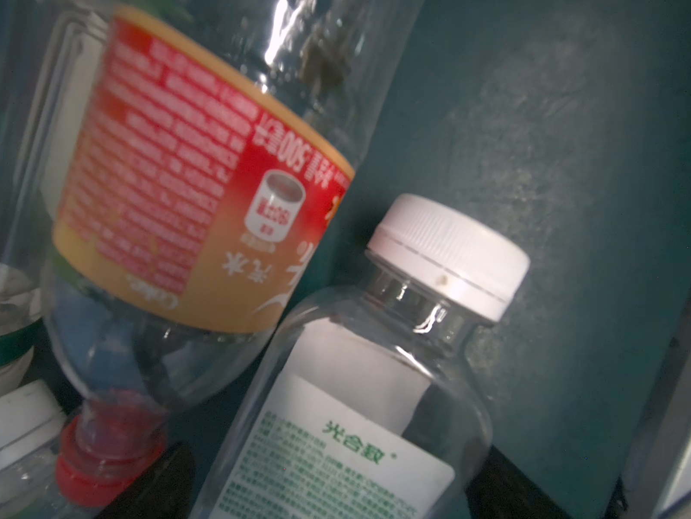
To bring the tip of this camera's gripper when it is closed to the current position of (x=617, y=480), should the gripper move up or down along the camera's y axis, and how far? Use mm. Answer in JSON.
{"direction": "down", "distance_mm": 21}

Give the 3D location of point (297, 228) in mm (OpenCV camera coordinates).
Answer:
(-12, -6, 69)

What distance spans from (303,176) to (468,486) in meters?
0.093

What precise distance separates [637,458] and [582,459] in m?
0.019

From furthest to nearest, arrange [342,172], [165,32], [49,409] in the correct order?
[49,409] > [342,172] > [165,32]

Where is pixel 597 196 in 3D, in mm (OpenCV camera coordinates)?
(84, -19, 107)

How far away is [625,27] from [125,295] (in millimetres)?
157

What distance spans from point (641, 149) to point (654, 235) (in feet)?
0.087

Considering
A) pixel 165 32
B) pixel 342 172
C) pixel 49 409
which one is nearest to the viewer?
pixel 165 32

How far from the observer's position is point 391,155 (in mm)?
110

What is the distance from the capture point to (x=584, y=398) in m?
0.112

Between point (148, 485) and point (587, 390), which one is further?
point (587, 390)

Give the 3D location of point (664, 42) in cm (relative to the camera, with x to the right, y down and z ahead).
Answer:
(9.5, -6.0, 10.3)

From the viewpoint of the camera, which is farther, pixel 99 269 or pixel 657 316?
pixel 657 316

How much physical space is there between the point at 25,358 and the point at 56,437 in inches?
1.31

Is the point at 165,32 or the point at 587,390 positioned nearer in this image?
the point at 165,32

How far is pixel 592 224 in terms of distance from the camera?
10.8 cm

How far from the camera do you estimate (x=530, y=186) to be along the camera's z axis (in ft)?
0.353

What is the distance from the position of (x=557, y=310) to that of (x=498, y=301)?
0.052 meters

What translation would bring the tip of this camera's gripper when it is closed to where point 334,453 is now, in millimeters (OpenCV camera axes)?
(5, -14, -20)

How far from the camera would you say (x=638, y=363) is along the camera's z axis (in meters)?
0.110

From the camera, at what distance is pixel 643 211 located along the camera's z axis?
0.106 m

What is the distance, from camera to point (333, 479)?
0.069 m

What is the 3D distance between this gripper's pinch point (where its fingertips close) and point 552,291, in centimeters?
9.7

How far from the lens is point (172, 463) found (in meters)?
0.074

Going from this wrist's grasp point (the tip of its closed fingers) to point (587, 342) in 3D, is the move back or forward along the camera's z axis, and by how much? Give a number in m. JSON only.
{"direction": "forward", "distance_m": 0.022}

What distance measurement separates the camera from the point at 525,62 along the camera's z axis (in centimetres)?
10.5
